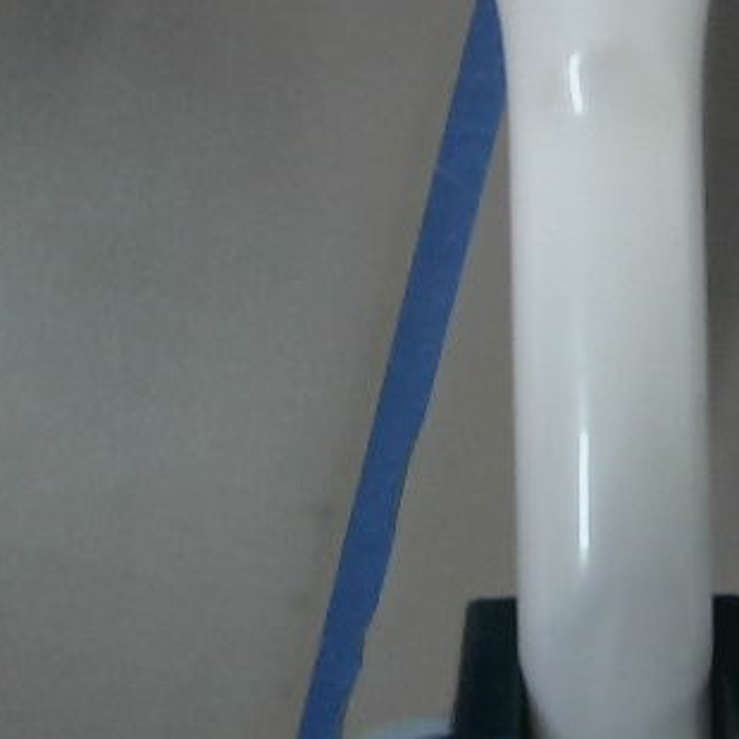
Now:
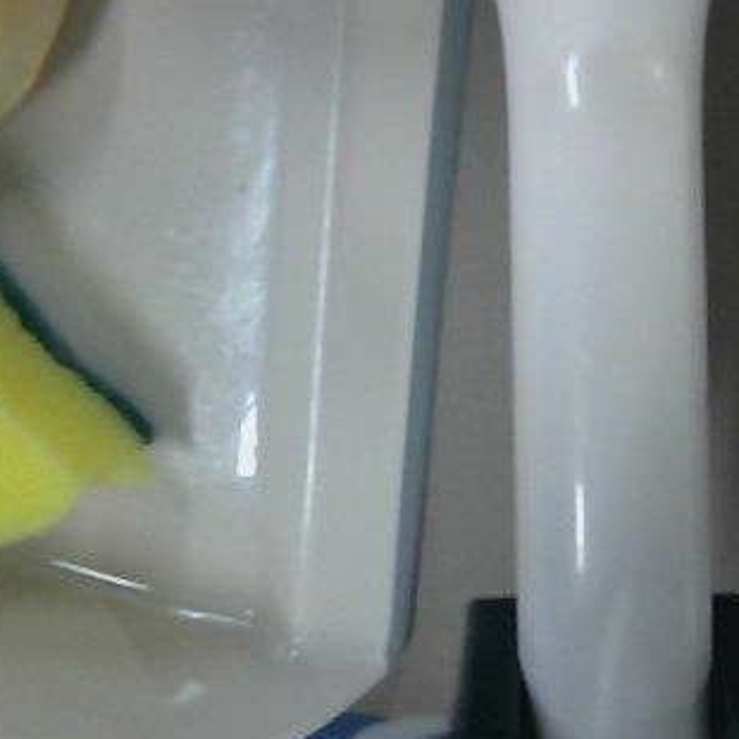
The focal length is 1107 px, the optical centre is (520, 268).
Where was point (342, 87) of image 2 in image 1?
out of view
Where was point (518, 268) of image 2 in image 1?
moved
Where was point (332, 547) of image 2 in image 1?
out of view
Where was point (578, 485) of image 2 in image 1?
moved
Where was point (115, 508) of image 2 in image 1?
out of view
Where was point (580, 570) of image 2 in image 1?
moved
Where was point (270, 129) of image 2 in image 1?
out of view
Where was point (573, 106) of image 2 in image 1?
moved
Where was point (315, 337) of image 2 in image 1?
out of view
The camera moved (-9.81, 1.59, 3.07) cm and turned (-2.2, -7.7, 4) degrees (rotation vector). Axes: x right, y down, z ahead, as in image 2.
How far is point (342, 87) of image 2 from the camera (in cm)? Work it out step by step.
In image 1: out of view, so can't triangulate
Depth by eye: about 19.4 cm
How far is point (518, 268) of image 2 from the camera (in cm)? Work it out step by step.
In image 1: it moved, so can't triangulate
Depth by eye: about 13.9 cm
